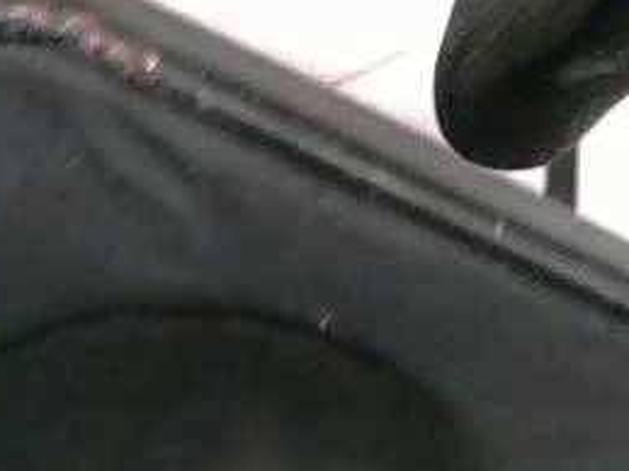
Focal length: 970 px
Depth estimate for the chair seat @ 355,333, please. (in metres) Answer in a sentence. In this image, the depth of the chair seat @ 355,333 is roughly 0.320 m.
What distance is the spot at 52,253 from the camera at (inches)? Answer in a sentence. Along the camera's viewing axis, the spot at 52,253 is 11.6 in out.
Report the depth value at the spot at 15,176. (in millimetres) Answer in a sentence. The spot at 15,176 lies at roughly 281 mm from the camera.
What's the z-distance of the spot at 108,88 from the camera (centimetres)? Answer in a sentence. Measured from the camera, the spot at 108,88 is 27.4 cm away.
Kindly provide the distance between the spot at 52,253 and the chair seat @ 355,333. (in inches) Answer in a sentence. Measured in 3D, the distance from the spot at 52,253 to the chair seat @ 355,333 is 3.9 in.
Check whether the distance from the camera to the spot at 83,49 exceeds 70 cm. no
